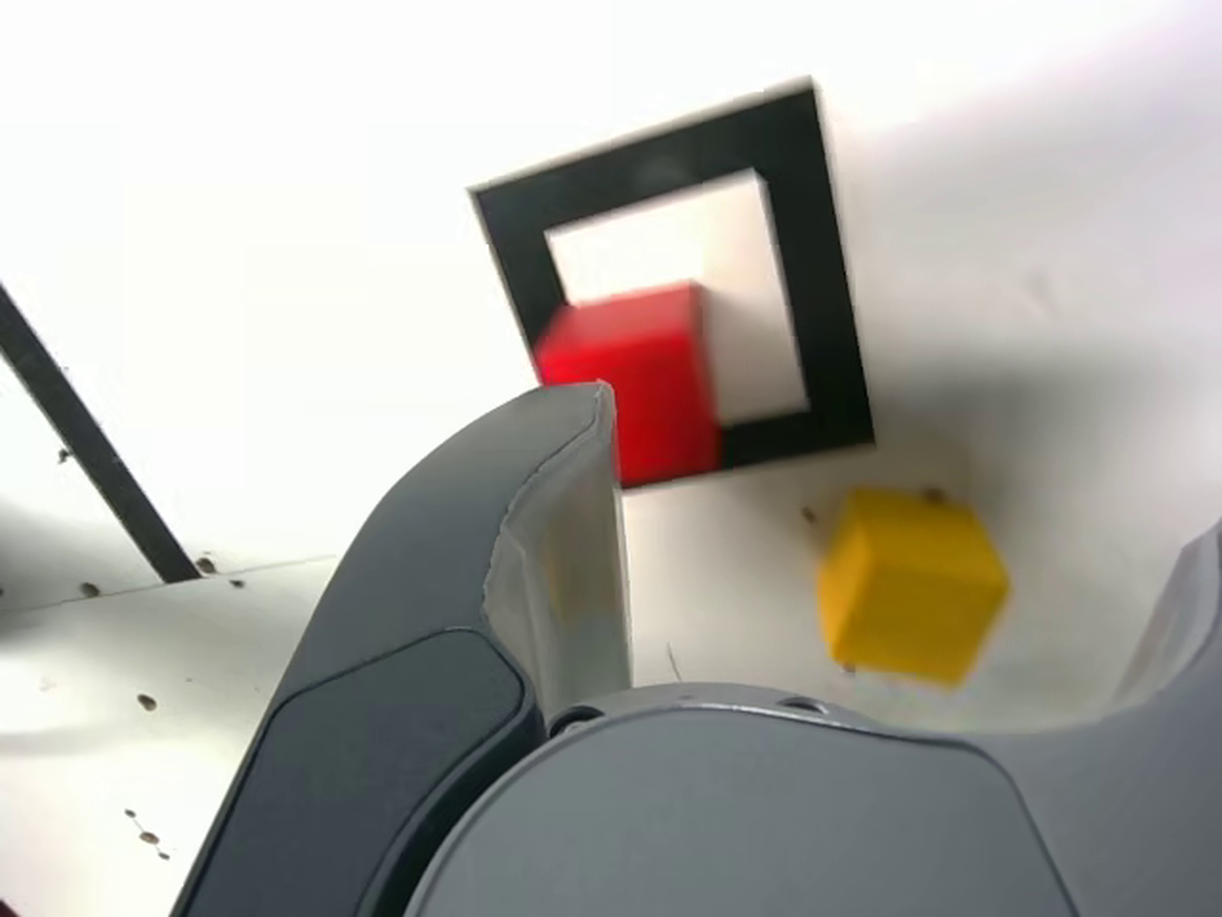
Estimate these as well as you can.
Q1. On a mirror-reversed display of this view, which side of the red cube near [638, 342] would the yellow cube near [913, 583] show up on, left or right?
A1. left

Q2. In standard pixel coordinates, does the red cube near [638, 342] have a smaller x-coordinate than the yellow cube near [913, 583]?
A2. yes

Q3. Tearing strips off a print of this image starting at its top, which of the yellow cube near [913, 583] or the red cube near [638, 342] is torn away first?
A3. the red cube

